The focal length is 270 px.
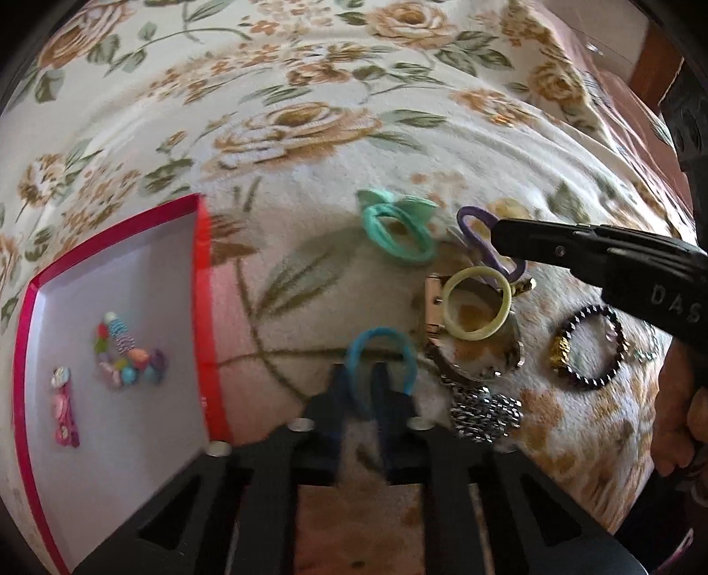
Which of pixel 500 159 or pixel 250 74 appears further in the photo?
pixel 250 74

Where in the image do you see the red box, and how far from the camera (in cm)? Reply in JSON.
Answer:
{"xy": [201, 282], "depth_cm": 13.4}

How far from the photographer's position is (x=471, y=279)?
0.144 m

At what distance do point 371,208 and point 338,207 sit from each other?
0.027 m

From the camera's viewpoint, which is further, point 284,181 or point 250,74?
point 250,74

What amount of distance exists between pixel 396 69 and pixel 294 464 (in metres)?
0.443

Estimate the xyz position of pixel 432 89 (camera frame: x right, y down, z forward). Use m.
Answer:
(0.095, -0.262, 0.259)

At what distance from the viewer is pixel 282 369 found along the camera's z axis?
0.128 meters

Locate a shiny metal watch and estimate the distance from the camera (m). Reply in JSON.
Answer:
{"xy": [477, 354], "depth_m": 0.128}

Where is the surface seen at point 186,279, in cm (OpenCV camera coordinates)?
(-10.3, -1.3, 14.4)

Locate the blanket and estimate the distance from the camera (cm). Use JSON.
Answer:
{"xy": [309, 248], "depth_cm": 15.5}

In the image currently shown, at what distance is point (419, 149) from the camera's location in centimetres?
20.0

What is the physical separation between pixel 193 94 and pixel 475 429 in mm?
483

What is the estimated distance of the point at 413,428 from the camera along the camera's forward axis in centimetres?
7.6

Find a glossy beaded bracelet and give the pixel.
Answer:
(590, 347)

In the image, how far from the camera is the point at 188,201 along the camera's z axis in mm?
153

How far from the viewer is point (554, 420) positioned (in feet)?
0.364

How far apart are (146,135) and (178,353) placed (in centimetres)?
31.9

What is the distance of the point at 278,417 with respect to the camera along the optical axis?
0.119m

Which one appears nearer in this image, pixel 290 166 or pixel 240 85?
pixel 290 166

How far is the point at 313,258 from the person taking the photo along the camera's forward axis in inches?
5.99
